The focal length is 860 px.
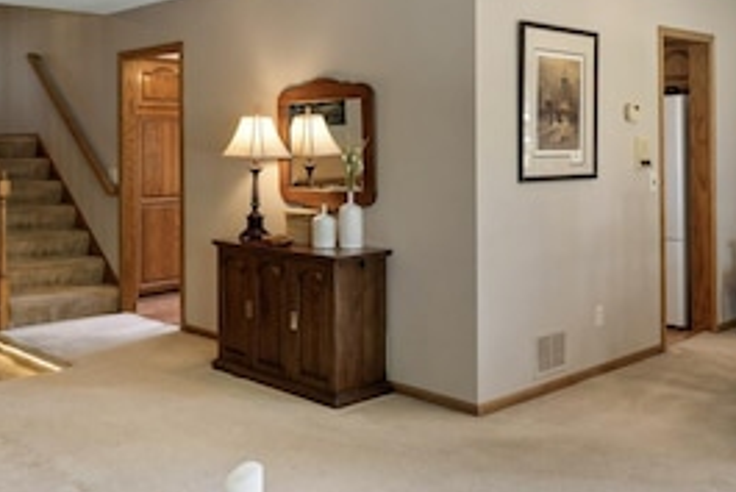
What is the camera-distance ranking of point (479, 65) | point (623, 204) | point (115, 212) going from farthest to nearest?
point (115, 212) > point (623, 204) > point (479, 65)

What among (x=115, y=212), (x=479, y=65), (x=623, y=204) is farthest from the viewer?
(x=115, y=212)

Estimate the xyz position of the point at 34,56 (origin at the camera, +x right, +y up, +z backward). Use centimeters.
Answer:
(-305, 174, -737)

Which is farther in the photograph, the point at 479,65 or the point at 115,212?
the point at 115,212

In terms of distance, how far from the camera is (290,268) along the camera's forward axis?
4.63 metres

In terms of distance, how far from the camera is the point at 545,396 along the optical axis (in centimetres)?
490

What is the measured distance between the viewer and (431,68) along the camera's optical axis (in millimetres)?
4493

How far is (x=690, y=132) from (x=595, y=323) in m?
1.99

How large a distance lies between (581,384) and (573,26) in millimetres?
1957

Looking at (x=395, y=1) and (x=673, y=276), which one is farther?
(x=673, y=276)

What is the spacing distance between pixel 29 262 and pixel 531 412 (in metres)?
3.90

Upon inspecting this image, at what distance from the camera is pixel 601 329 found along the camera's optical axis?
5.42m

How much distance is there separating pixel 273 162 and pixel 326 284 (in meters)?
1.16

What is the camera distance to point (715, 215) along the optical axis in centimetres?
668

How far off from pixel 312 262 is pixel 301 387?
0.67m

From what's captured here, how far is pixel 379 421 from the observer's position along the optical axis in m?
4.30

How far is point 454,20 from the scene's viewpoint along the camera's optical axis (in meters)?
4.37

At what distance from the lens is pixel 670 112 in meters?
6.64

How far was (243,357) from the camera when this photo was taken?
4914 mm

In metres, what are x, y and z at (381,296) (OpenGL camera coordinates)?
(0.04, -0.26, -4.73)

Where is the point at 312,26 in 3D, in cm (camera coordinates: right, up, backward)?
(-33, 128, -498)

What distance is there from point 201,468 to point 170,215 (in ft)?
14.3
